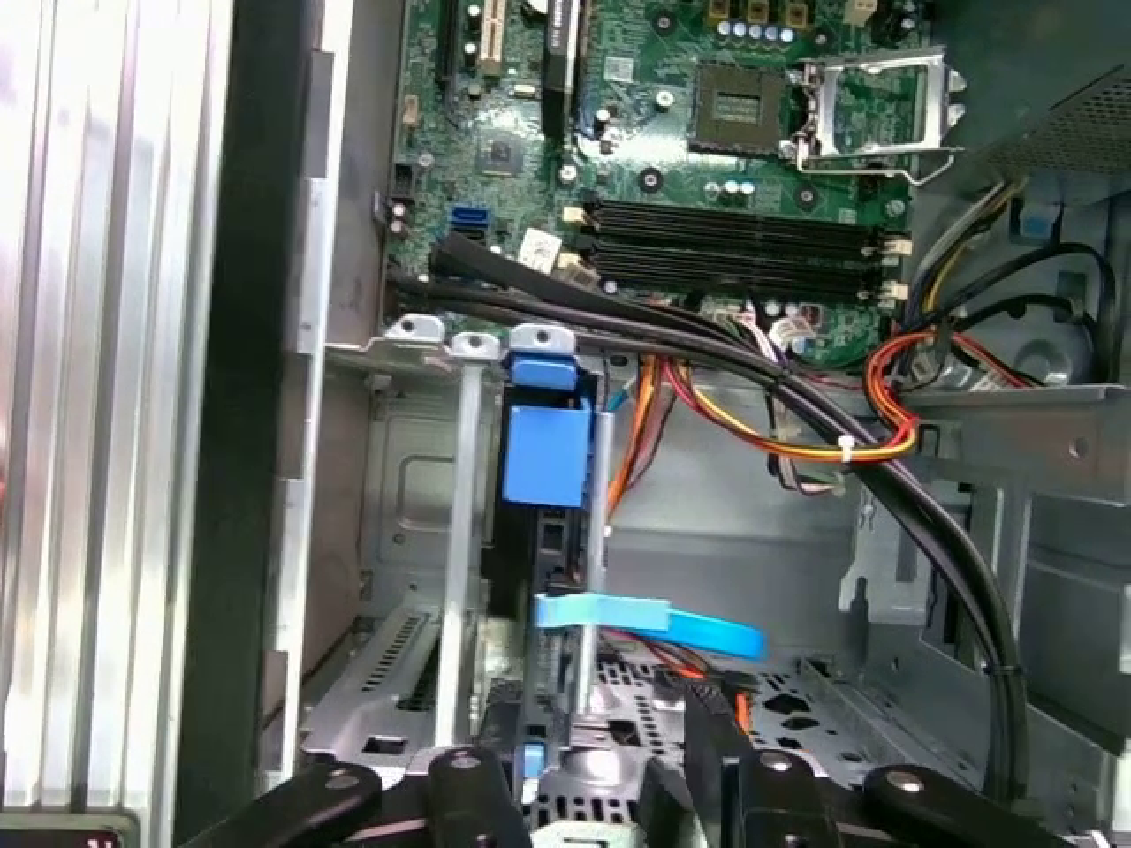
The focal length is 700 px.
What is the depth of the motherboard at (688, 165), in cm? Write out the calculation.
Actual size ~ 24.2 cm
Endpoints: (396, 136), (906, 187)
Size in pixels = sqrt((906 - 396)**2 + (187 - 136)**2) = 513 px
Depth = focal length * actual size / size in pixels = 700 * 24.2 / 513 = 33.0 cm
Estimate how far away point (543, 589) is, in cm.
18.4
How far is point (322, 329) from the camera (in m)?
0.177
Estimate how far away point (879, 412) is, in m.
0.286
